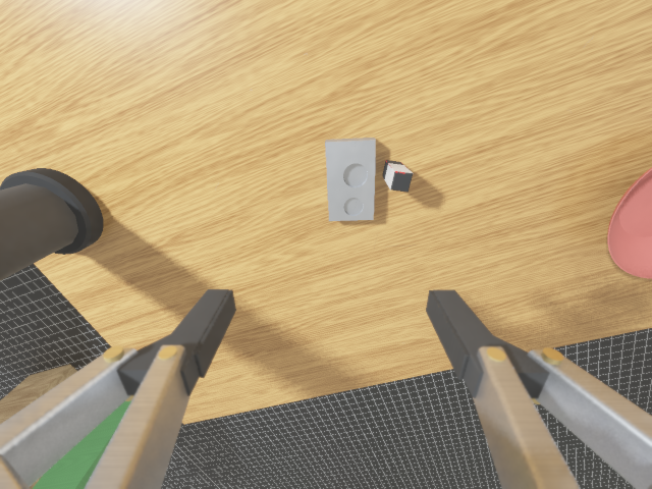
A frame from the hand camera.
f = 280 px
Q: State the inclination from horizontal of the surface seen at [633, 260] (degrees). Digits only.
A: 43
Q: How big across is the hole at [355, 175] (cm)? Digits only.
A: 2.2
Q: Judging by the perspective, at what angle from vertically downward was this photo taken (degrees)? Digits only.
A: 27
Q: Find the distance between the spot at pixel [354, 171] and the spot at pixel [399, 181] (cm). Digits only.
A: 5.2
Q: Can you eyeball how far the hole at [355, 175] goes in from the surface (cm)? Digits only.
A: 0.5
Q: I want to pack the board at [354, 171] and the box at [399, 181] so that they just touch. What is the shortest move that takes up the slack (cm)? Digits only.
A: 0.9
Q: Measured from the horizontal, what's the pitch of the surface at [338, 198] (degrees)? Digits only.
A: 1
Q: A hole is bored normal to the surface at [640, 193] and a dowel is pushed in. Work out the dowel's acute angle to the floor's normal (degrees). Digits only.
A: 1
